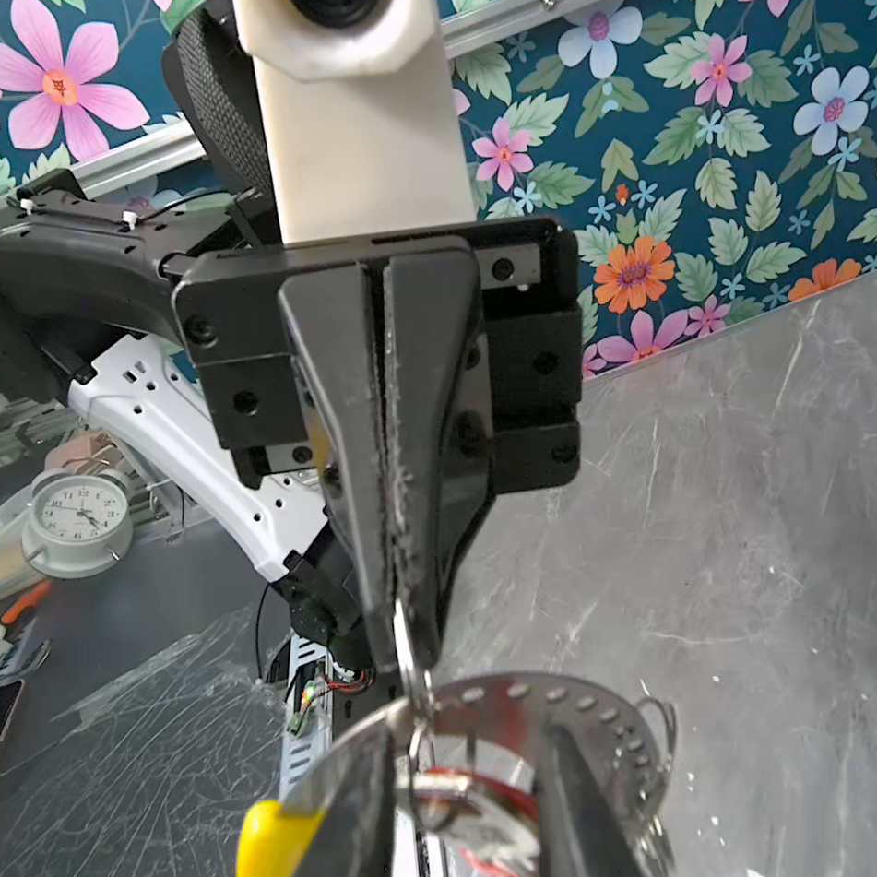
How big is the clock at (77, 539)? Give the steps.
Actual span ~ 11.8 cm
Edges: (77, 474), (77, 577)
Span in pixels = 577 - 474 = 103 px
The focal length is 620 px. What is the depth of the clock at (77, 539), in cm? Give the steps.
Depth = focal length * actual span / span in pixels = 620 * 11.8 / 103 = 71.0 cm
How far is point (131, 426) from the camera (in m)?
0.429
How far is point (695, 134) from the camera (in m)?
0.706
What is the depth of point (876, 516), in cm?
52.0
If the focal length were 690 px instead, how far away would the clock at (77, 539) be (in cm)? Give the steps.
Depth = focal length * actual span / span in pixels = 690 * 11.8 / 103 = 79.0 cm
